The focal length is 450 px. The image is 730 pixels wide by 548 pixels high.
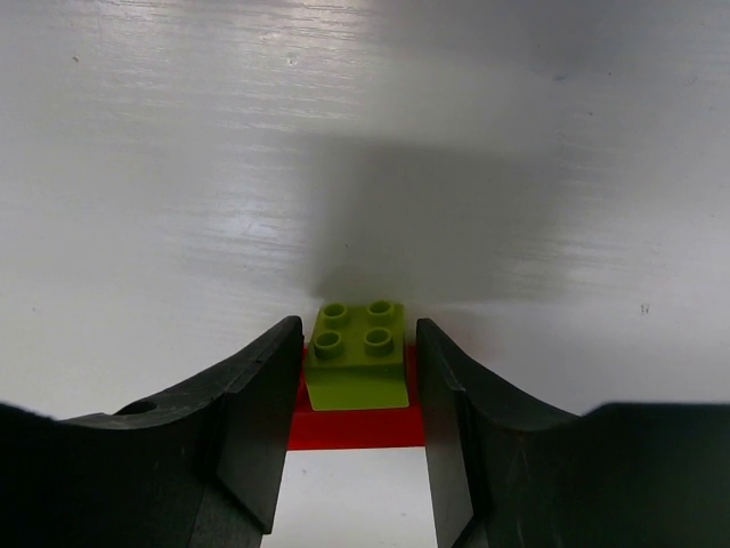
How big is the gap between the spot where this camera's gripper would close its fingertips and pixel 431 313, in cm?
2.9

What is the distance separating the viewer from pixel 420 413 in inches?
5.71

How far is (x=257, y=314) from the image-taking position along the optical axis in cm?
16.7

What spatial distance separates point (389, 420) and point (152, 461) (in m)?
0.102

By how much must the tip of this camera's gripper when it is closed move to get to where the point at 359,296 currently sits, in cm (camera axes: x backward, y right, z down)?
(-1.1, 0.0, -1.0)

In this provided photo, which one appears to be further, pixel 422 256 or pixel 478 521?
pixel 422 256

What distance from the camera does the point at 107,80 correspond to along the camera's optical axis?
12.9 centimetres

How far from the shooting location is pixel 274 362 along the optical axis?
11.1cm

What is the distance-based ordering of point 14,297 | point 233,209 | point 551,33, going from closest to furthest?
point 551,33 → point 233,209 → point 14,297

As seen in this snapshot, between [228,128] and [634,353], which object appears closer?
[228,128]

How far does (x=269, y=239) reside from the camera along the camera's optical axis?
5.95 inches

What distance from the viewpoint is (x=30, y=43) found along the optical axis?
0.126 meters

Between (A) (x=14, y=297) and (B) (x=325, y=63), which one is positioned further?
(A) (x=14, y=297)

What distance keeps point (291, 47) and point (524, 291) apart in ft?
0.349

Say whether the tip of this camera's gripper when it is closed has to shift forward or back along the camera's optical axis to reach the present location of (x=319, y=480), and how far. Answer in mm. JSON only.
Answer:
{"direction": "forward", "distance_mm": 64}

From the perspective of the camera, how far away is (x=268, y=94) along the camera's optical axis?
0.421 feet

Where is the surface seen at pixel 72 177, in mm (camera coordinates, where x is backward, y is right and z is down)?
(-144, -99, -30)

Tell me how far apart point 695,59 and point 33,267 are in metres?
0.222

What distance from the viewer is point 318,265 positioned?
0.509 feet

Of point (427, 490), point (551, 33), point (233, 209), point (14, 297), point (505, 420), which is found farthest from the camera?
point (427, 490)

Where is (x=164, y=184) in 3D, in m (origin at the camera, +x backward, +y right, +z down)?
(-0.144, -0.068, -0.028)

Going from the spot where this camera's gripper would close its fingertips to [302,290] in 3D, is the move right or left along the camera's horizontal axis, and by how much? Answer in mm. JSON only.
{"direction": "left", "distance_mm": 20}

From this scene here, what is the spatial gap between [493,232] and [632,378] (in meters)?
0.085

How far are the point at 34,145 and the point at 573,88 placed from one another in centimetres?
16.4

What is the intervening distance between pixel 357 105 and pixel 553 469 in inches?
4.36

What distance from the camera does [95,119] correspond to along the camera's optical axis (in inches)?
5.30

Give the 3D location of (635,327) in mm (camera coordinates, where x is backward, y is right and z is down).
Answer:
(-159, 93, 20)
